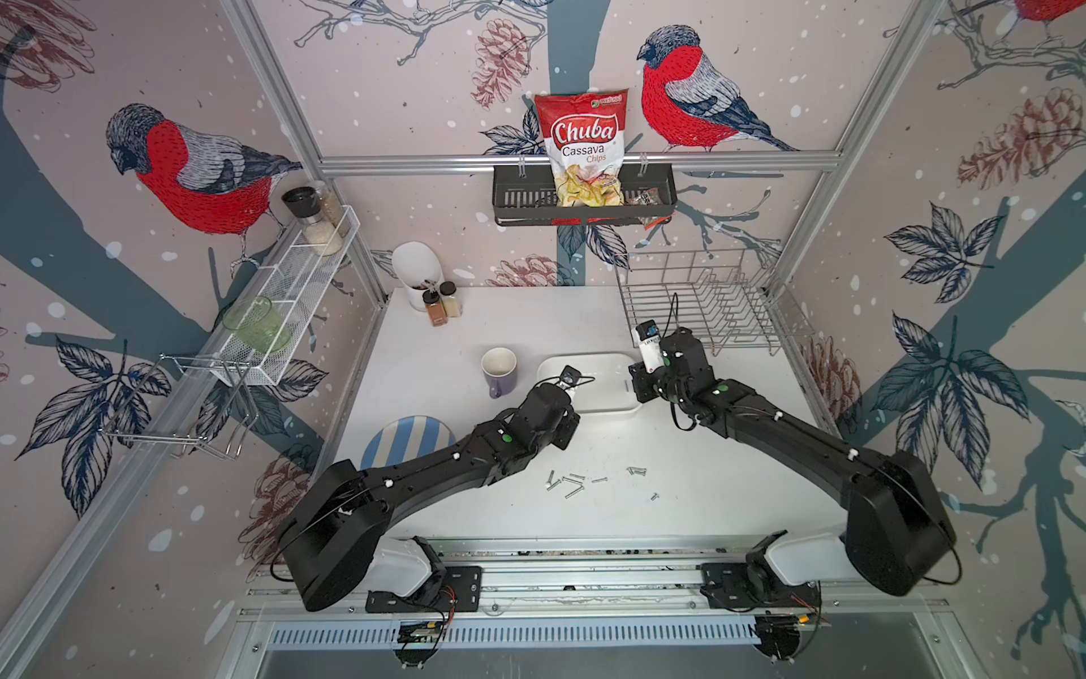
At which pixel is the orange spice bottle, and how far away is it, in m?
(438, 315), 1.130 m
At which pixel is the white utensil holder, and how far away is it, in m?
(419, 267), 1.129 m
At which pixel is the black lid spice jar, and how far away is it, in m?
(305, 203), 0.799 m
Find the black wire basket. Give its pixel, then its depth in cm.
(521, 197), 95.3 cm
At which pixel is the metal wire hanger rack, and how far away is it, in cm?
(207, 404), 68.5 cm
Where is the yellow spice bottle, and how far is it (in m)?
(453, 306), 1.147 m
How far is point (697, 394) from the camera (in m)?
0.661
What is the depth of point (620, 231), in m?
1.149
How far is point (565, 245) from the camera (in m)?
1.184
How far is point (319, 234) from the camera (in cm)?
84.6
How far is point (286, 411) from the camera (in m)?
0.869
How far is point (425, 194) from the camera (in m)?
1.038
